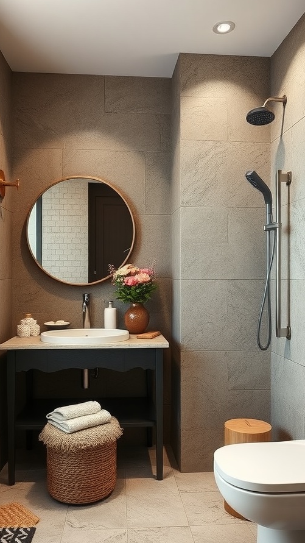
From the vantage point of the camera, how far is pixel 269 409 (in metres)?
2.96

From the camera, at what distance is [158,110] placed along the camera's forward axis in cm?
335

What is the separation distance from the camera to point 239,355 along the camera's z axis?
294 cm

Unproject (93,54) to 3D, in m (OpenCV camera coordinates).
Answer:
(-0.37, -1.36, 3.02)

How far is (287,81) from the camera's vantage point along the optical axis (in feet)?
8.95

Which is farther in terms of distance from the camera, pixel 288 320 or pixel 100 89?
pixel 100 89

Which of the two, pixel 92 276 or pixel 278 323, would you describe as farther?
pixel 92 276

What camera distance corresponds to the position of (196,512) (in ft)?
7.90

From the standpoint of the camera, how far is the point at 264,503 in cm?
165

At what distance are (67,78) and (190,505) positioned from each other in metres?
2.79

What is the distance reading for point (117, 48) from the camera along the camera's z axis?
2934 millimetres

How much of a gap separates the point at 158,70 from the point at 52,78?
726 mm

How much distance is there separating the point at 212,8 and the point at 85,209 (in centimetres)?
143

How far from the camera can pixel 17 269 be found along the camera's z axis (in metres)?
3.25

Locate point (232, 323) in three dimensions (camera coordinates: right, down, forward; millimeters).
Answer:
(493, 320, 2939)

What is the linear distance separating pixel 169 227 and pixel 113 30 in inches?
50.1

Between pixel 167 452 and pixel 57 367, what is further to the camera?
pixel 167 452

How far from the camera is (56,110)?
3.27 metres

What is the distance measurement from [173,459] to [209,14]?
264cm

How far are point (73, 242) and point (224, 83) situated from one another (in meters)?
1.40

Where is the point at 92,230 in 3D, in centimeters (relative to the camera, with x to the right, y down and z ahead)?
(-41, -28, 325)
